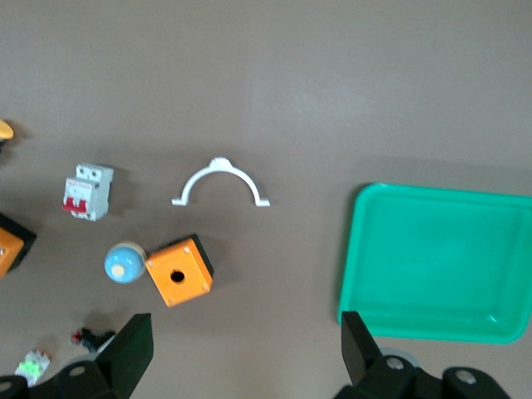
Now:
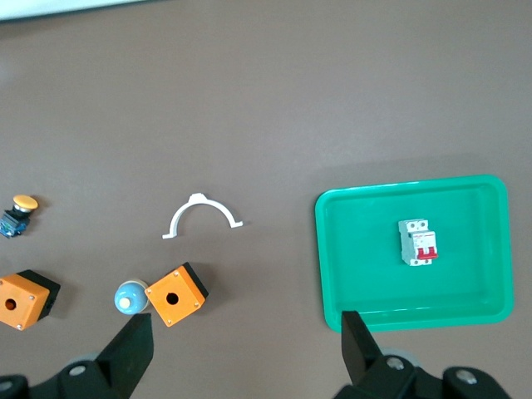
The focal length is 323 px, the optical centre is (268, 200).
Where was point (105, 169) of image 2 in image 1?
[108, 104]
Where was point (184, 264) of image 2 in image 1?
[192, 237]
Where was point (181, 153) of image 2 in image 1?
[209, 104]
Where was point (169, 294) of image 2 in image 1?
[174, 272]
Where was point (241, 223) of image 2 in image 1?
[267, 201]
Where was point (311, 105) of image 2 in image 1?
[377, 79]
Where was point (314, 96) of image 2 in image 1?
[384, 67]
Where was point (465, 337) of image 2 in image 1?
[465, 350]
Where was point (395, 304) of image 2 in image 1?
[408, 310]
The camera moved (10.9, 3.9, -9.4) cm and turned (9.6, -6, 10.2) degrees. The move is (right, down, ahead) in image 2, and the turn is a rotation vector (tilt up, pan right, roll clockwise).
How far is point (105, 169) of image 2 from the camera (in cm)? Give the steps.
Same point in image 1: (108, 104)
Lens distortion: small
Without the rotation = (108, 104) rotated by (-9.6, 6, -10.2) degrees = (143, 188)
Parallax in x = 143 − 105 = 38 px
Pixels from centre = 143 − 268 = -125 px
Depth = (focal length × move right − pixels from centre × move ahead) / parallax = (323 × 10.9 − (-125) × (-9.4)) / 38 = (3520.7 − 1175) / 38 = 2345.7 / 38 = 61.7 cm
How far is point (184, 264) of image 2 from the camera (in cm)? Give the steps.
Same point in image 1: (192, 237)
Lens distortion: small
Without the rotation = (192, 237) rotated by (-9.6, 6, -10.2) degrees = (237, 302)
Parallax in x = 237 − 184 = 53 px
Pixels from centre = 237 − 268 = -31 px
Depth = (focal length × move right − pixels from centre × move ahead) / parallax = (323 × 10.9 − (-31) × (-9.4)) / 53 = (3520.7 − 291.4) / 53 = 3229.3 / 53 = 60.9 cm
